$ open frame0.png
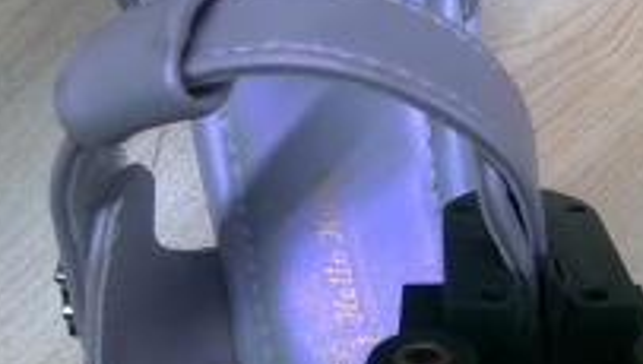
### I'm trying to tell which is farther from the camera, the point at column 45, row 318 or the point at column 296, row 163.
the point at column 45, row 318

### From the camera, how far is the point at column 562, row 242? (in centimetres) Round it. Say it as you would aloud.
nine centimetres

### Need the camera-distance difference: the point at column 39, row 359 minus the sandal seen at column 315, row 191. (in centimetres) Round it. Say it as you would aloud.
two centimetres

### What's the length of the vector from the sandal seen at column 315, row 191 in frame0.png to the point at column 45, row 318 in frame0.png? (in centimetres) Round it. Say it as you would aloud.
six centimetres

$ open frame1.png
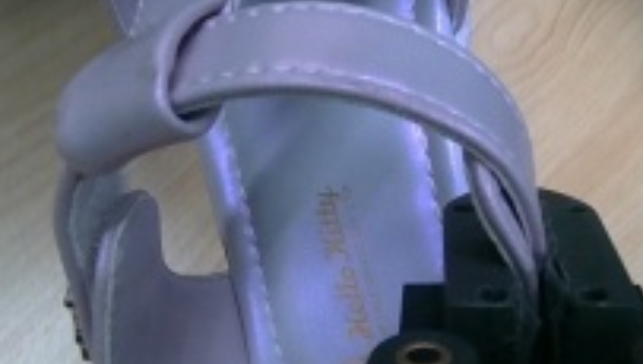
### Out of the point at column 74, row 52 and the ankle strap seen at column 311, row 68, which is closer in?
the ankle strap seen at column 311, row 68

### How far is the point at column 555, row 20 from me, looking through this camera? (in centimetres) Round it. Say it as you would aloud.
twenty-five centimetres

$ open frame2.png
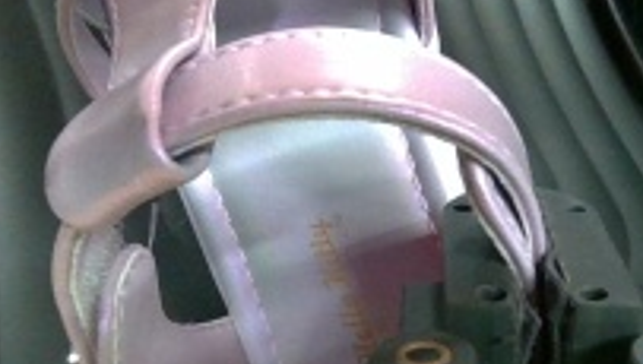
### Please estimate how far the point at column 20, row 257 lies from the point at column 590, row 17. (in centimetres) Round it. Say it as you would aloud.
twenty-one centimetres

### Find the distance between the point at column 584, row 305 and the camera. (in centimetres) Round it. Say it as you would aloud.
eight centimetres

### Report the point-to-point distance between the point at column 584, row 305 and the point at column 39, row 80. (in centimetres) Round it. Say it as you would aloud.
seventeen centimetres

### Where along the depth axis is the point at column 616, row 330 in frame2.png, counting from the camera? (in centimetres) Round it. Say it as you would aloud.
eight centimetres

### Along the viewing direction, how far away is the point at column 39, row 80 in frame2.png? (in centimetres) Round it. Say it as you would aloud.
twenty-one centimetres

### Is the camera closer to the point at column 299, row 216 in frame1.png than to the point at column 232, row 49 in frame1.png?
no

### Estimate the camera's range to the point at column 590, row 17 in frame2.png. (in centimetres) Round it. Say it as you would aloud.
twenty-six centimetres

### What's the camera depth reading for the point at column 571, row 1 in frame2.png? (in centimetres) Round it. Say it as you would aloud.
twenty-six centimetres

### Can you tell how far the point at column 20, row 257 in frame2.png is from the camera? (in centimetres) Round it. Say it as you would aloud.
nineteen centimetres

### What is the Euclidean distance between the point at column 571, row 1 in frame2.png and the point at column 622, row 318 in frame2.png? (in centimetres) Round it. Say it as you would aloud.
twenty-two centimetres

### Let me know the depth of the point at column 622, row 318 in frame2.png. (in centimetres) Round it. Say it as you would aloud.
eight centimetres

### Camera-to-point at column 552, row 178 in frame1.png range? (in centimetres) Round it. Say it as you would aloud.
twenty-three centimetres

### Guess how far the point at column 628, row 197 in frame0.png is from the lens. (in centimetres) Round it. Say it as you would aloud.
fourteen centimetres

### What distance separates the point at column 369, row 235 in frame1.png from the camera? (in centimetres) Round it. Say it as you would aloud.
thirteen centimetres

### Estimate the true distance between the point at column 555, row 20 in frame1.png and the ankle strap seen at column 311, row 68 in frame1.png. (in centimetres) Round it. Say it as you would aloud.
twenty centimetres

